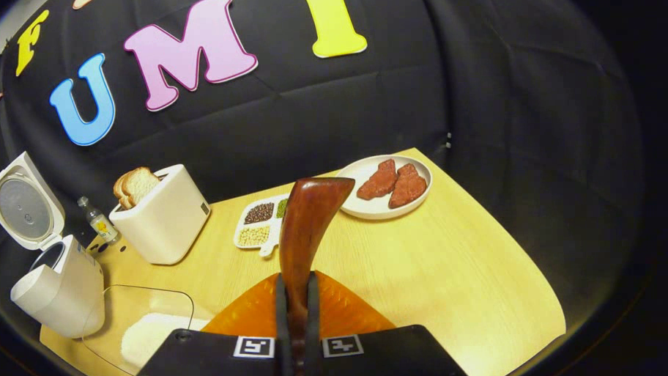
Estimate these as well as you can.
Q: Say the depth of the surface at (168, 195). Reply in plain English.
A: Estimated at 39.1 cm.
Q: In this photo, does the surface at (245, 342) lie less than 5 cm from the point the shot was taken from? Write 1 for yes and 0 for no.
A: 0
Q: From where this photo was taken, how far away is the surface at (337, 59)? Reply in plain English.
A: The camera is 53.5 cm from the surface at (337, 59).
